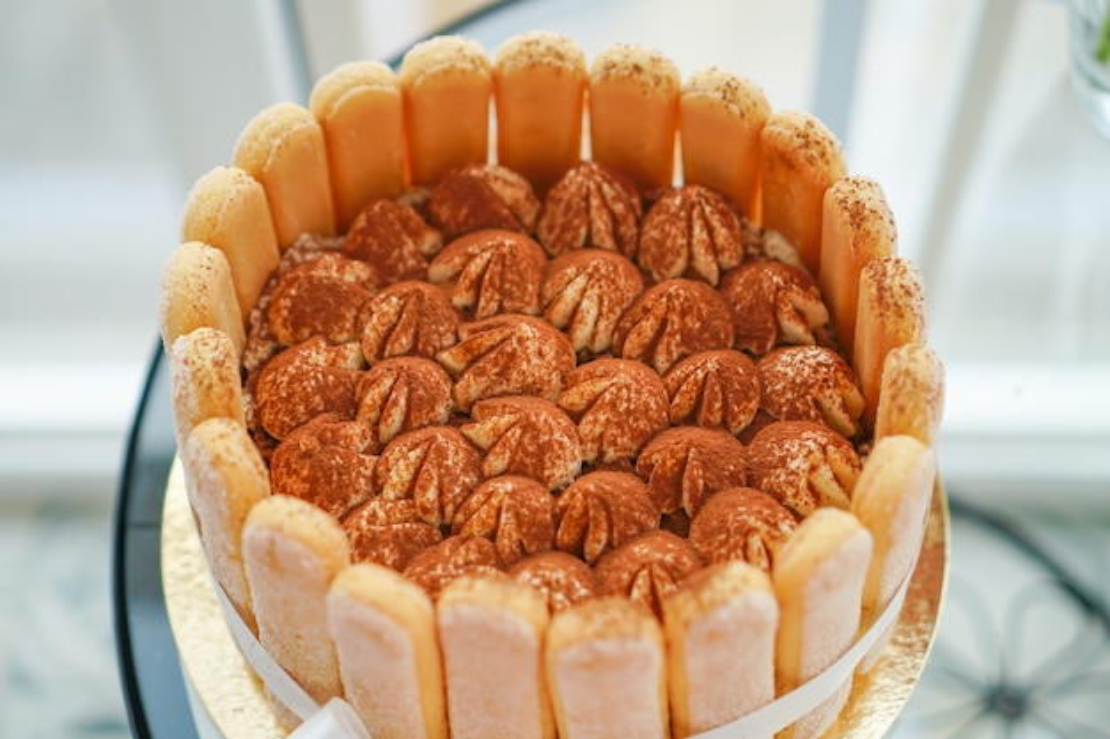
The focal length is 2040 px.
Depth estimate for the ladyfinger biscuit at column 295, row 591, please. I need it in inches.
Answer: 20.5 in
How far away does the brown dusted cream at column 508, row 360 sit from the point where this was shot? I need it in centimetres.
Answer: 58.6 cm
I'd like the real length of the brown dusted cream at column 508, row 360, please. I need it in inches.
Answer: 1.5 in
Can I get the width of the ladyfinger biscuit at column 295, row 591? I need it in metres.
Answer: 0.026 m
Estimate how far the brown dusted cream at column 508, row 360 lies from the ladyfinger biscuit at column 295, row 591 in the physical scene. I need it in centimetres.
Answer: 10.3 cm
